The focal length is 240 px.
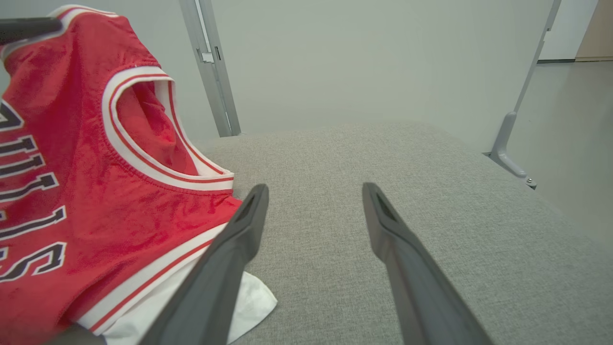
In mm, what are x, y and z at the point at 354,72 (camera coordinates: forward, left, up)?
(709, -148, 301)

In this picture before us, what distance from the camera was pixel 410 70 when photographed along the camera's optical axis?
28.18 inches

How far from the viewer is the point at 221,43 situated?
0.644 meters

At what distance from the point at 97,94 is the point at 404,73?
2.462 feet

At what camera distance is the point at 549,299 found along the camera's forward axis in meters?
0.179

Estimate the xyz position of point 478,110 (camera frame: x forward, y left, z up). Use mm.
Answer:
(802, -601, 213)

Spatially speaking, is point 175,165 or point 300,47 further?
point 300,47

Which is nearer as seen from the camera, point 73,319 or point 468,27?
point 73,319

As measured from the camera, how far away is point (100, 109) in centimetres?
20.8

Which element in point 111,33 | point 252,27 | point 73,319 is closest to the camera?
point 73,319

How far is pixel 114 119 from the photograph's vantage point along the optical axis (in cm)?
20.8

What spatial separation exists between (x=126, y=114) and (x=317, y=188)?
0.706ft

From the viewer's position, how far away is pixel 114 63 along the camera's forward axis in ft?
0.720

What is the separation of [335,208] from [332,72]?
55.7cm

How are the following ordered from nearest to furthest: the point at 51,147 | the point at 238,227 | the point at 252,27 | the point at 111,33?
the point at 238,227, the point at 51,147, the point at 111,33, the point at 252,27

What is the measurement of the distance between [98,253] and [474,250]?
0.326 meters

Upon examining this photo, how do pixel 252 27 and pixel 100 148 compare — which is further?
pixel 252 27

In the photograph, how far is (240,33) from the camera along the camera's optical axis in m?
0.634

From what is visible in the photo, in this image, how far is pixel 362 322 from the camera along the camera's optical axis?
0.174 metres

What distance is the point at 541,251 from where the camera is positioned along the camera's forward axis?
21.3cm

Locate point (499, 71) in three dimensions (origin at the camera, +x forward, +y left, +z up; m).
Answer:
(0.733, -0.627, 0.323)

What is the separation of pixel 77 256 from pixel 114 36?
8.05 inches

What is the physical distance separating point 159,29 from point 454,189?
0.761 meters
